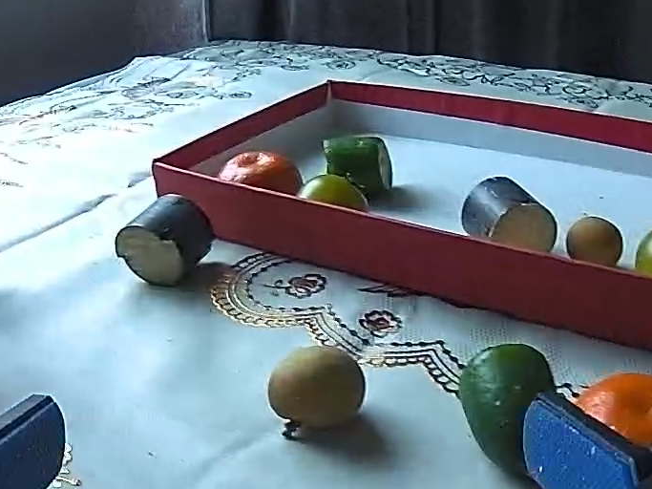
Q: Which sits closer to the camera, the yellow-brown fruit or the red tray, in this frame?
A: It looks like the yellow-brown fruit is nearer.
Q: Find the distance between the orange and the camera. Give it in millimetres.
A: Depth: 175 millimeters.
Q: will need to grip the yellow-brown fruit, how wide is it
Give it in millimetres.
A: 31 millimeters or so.
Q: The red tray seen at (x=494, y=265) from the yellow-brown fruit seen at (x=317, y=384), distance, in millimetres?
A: They're about 95 millimeters apart.
